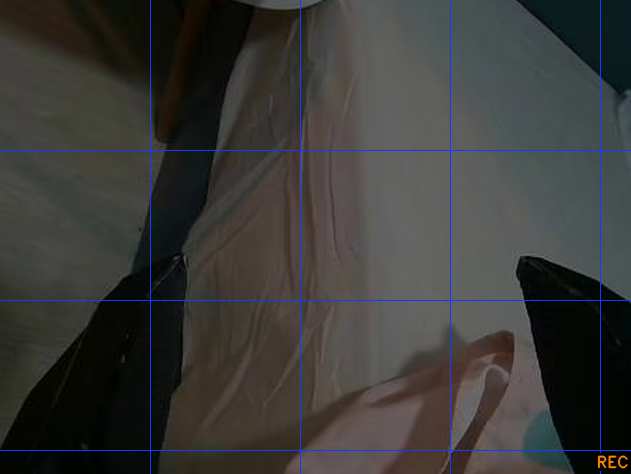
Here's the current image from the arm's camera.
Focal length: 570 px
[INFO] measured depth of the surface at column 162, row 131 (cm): 89.3
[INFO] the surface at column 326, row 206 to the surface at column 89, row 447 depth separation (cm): 41.2
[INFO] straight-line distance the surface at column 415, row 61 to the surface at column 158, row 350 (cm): 60.0
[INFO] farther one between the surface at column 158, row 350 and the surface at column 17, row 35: surface at column 17, row 35
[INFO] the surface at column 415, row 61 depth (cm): 63.4
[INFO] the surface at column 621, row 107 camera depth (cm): 109.8
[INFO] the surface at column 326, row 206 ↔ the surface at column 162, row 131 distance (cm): 50.4
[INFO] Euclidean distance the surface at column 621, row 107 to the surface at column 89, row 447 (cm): 124.2
